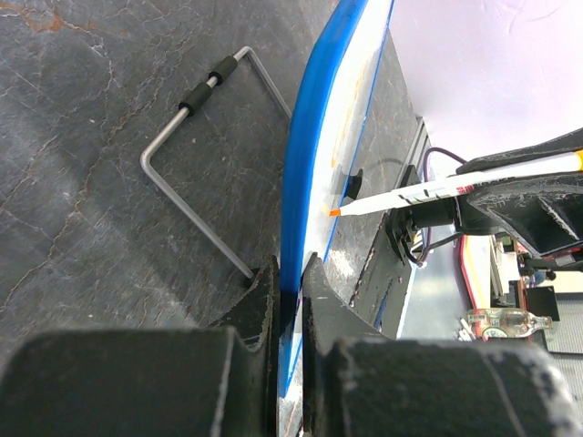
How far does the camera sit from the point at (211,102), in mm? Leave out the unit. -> 244
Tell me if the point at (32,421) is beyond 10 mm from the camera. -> yes
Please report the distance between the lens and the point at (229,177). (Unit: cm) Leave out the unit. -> 25
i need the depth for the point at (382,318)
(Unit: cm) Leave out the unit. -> 43
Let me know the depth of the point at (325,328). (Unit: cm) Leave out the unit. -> 8
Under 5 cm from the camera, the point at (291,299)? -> no
